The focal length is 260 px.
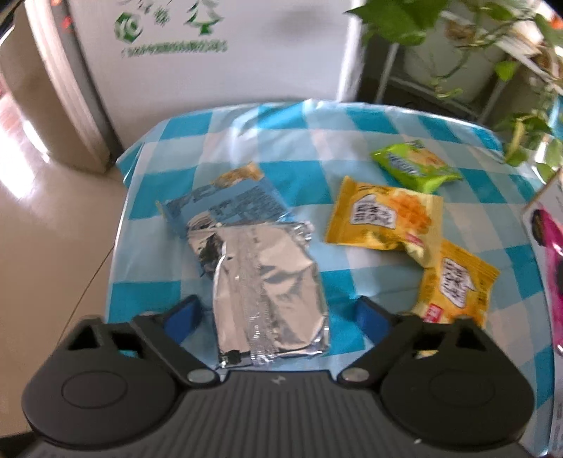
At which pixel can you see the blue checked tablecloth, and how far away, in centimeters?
(310, 134), 25.5 centimeters

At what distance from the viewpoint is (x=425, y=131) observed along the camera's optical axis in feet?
0.926

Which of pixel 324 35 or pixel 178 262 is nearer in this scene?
pixel 178 262

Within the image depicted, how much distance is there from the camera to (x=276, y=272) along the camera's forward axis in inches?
5.19

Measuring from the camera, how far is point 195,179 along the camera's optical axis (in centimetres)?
21.2

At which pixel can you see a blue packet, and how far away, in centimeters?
(229, 204), 17.6 centimeters

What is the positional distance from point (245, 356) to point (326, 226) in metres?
0.110

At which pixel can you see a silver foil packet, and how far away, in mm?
[267,282], 129 mm

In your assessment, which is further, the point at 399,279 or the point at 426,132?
the point at 426,132

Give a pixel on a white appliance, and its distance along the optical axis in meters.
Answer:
(218, 49), 0.276 meters

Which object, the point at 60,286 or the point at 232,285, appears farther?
the point at 60,286

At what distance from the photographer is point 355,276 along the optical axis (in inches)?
6.55

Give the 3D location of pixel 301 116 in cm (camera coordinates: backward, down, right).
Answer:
(-27.6, -13.7, 2.7)

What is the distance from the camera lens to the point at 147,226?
0.186m

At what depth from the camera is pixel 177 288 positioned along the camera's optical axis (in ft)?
0.523

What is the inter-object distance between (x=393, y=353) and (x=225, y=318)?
0.258 ft

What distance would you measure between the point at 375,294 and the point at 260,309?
0.266 ft

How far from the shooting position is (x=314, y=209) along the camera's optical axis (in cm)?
19.7

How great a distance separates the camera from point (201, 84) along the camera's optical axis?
33.6 centimetres

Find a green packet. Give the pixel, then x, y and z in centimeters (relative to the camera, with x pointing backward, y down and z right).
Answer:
(415, 166), at (-21.3, -6.5, 12.7)

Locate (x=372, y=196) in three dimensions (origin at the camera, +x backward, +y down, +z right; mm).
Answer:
(-187, -30, 71)

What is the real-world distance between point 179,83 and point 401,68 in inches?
18.40
